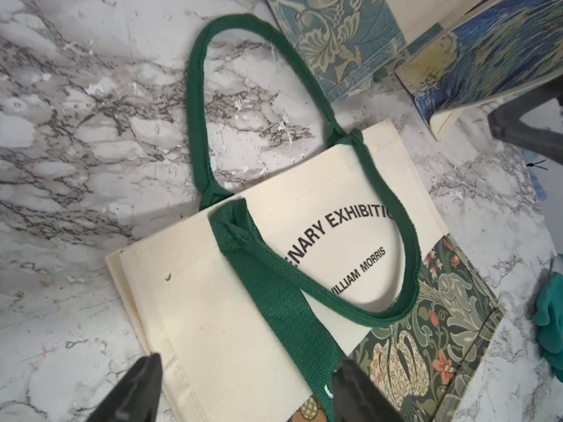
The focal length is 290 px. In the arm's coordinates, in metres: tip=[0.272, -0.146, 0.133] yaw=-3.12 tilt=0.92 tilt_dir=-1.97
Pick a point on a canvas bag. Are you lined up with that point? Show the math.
Canvas bag: pixel (235, 384)
Going straight down, the gripper lands at: (160, 342)
Gap right in the picture ≈ 0.052 m
Gap up in the picture ≈ -0.027 m
Picture right, in the arm's axes = (cos(yaw), sin(yaw)) = (cos(-3.12), sin(-3.12)) = (-1.000, -0.022)
Picture up, in the arm's axes = (-sin(yaw), cos(yaw)) = (0.022, -1.000)
Move = gap right × picture right + gap up × picture up = 0.052 × (-1.000, -0.022) + (-0.027) × (0.022, -1.000) = (-0.053, 0.026) m
Goal = tip + move = (0.272, -0.146) + (-0.053, 0.026) = (0.219, -0.120) m
Length of the move = √((-0.053)² + 0.026²) = 0.059 m
Lined up (within 0.02 m)? 0.059 ≥ 0.02, so no
